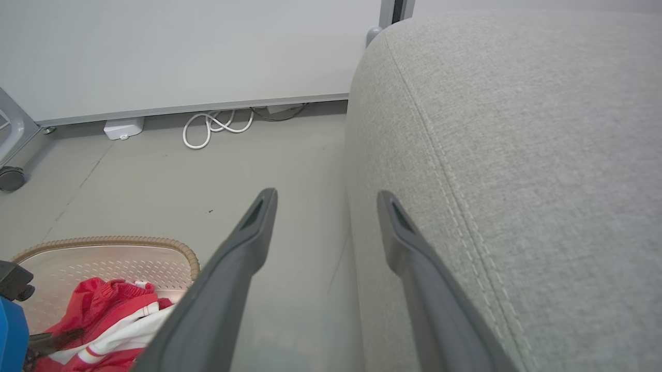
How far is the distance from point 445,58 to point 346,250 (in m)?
0.357

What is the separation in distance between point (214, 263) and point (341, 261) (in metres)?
0.414

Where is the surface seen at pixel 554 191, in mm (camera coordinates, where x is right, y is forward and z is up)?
(111, 119, -3)

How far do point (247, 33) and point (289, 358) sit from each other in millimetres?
626

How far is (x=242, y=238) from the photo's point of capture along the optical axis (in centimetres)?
7.8

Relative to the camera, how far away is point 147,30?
516mm

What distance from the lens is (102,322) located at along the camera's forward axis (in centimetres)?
30.3

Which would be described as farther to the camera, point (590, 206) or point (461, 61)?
point (461, 61)

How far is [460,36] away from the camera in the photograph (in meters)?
0.237

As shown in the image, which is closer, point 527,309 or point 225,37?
point 527,309

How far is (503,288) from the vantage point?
10.7cm

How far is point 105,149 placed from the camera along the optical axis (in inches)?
26.63

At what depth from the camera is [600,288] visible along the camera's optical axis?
0.092 metres

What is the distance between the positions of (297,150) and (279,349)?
43.9 centimetres

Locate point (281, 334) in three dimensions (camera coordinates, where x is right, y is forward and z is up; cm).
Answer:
(-7.4, 38.9, -23.5)

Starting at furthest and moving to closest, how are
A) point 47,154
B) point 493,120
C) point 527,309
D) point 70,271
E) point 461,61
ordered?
point 47,154
point 70,271
point 461,61
point 493,120
point 527,309

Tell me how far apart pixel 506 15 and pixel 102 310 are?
59.9 centimetres

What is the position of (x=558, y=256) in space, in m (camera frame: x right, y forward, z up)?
(0.098, 0.103, -0.031)

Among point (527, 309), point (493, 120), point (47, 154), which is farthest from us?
point (47, 154)

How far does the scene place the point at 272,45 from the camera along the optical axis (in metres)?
0.567

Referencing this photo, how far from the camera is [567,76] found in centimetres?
16.9

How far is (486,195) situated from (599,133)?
76 mm
